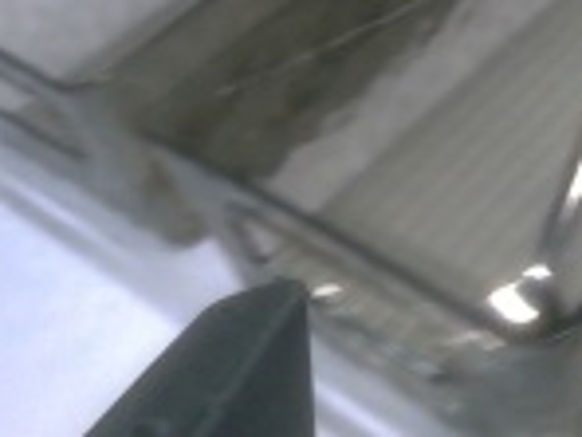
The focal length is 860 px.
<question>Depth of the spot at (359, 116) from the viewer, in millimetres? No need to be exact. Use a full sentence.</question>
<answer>The spot at (359, 116) has a depth from the camera of 333 millimeters.</answer>
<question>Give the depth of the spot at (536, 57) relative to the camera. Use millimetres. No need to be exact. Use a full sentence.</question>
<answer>The spot at (536, 57) appears at a camera distance of 350 millimeters.</answer>
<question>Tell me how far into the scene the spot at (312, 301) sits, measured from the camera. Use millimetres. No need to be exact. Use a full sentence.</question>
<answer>Relative to the camera, the spot at (312, 301) sits at a depth of 263 millimeters.</answer>
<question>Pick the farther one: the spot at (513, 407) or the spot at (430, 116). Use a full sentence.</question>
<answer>Between the spot at (430, 116) and the spot at (513, 407), the one that lies farther from the camera is the spot at (430, 116).</answer>
